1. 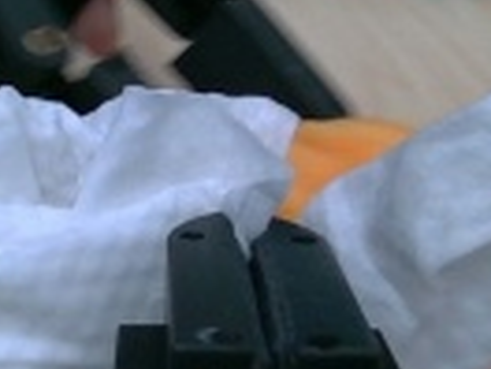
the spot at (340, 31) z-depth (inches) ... 13
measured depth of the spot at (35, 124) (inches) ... 4
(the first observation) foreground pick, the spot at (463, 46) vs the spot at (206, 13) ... spot at (206, 13)
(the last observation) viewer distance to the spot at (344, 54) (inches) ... 13
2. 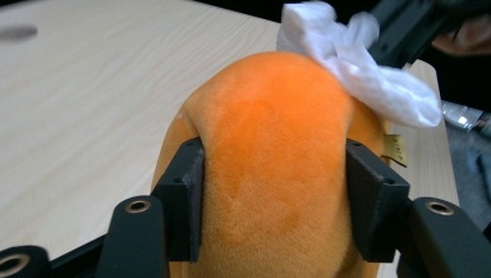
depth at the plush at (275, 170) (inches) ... 3
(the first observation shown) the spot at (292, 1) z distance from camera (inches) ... 13
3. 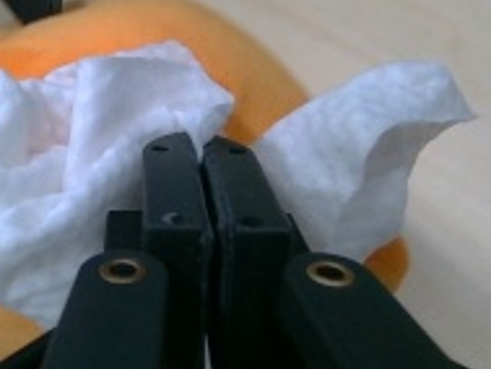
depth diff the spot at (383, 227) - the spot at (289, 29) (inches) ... -6
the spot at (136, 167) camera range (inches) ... 4
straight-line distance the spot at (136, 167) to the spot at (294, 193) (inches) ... 1
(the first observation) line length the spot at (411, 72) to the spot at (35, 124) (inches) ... 9
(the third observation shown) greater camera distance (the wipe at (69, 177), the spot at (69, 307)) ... wipe at (69, 177)
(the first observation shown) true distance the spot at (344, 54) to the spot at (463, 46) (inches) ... 2
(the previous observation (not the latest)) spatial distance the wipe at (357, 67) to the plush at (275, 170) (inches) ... 2
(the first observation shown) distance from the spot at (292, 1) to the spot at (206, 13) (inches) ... 7
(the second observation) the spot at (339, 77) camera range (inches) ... 4
